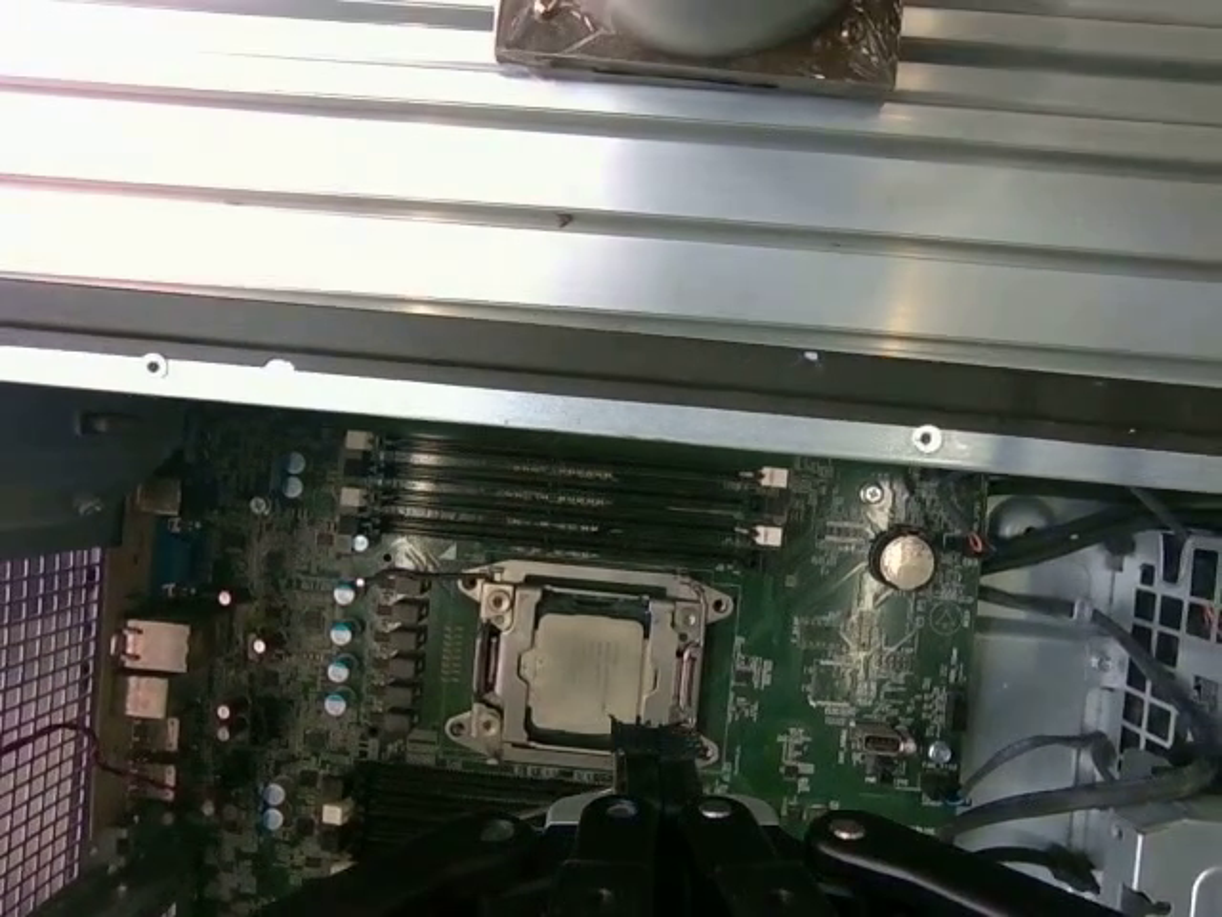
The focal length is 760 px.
Question: If you scanned the image starting at its right edge, which would you reach last, the chip at <589, 677> or the round coin battery at <902, 558>?
1: the round coin battery 2: the chip
Answer: 2: the chip

Question: If the chip at <589, 677> and the round coin battery at <902, 558> swapped places, on which side of the round coin battery at <902, 558> would the chip at <589, 677> then be in the image, right or left?
1: left 2: right
Answer: 2: right

